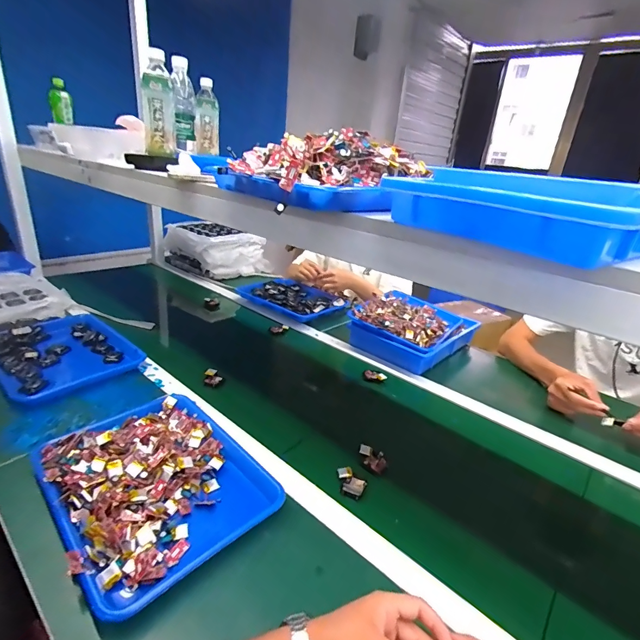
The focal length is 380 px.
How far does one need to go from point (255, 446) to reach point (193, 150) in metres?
0.709

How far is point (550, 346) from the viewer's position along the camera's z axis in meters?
1.018

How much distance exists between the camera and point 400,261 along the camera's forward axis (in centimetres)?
40.2

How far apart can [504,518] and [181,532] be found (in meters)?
0.618

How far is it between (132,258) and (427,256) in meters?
2.100

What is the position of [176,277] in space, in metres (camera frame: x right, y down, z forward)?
(-0.548, -0.163, 1.457)

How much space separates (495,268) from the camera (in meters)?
0.357

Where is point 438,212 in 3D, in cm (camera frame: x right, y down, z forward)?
(10.9, -9.9, 35.3)

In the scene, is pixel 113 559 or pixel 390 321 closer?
pixel 113 559

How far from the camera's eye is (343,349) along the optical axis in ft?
3.362

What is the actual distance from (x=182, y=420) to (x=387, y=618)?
43.3cm

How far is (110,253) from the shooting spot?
6.531ft

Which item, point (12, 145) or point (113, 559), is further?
point (12, 145)

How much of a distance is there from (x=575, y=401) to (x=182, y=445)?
0.750 metres

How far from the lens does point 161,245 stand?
1487 millimetres

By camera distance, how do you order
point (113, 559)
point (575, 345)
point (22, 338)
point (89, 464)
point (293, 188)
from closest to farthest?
point (293, 188) < point (113, 559) < point (89, 464) < point (22, 338) < point (575, 345)

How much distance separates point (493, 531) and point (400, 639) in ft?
1.573

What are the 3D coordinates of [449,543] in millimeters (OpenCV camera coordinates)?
(180, 312, 534)

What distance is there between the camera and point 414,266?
0.397 m

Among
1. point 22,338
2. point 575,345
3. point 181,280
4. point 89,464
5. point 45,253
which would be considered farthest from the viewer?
point 45,253

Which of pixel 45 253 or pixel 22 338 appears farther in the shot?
pixel 45 253

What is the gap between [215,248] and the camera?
133.9cm

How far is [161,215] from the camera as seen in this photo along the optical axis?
4.667 feet
